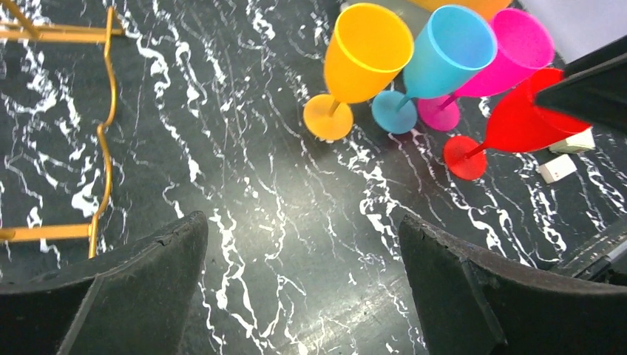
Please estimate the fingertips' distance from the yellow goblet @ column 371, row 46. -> about 28.9 cm
